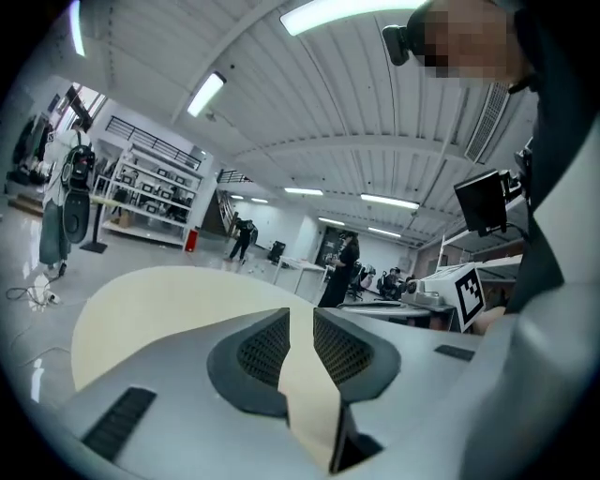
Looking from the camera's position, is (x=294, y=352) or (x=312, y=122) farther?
(x=312, y=122)

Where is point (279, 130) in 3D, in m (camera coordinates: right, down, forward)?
(-0.416, -2.054, 2.302)

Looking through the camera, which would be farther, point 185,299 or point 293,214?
point 293,214

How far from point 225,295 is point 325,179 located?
145.91 inches

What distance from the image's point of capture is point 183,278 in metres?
0.54

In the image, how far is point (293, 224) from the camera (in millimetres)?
4971

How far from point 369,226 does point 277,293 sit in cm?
485.9

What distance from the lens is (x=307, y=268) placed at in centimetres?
240.5

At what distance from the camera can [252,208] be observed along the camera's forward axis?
5.66 metres

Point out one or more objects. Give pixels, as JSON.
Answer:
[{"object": "tabletop", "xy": [141, 300]}]

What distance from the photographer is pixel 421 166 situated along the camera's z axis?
72.71 inches

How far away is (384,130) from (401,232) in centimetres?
401.3

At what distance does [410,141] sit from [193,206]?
186.04 inches

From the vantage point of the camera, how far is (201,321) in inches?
14.35

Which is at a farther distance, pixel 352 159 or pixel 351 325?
pixel 352 159

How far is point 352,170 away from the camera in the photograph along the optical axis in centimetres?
282.2

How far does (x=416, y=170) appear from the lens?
198.1cm

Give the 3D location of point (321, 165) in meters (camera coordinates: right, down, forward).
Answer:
(0.449, -1.695, 3.056)
